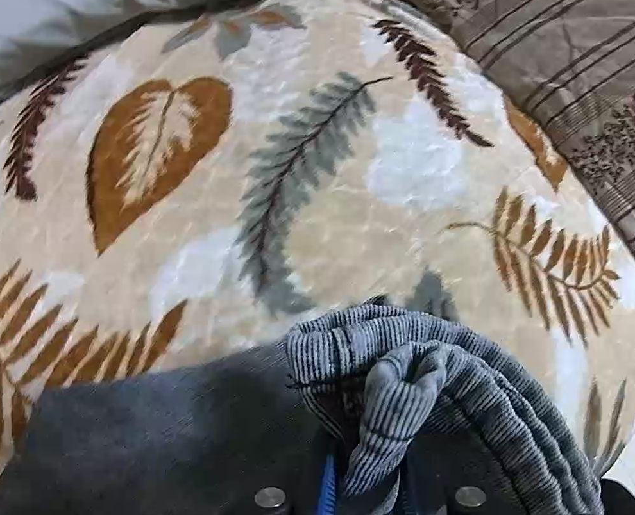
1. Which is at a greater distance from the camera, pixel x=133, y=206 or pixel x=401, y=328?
Pixel x=133, y=206 lies farther out.
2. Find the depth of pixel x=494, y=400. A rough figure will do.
4 inches.
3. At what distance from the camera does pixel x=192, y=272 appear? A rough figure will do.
Looks like 9 inches.
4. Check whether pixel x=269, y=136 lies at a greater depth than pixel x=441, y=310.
yep
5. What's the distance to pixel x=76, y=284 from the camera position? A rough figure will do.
That's 8 inches.
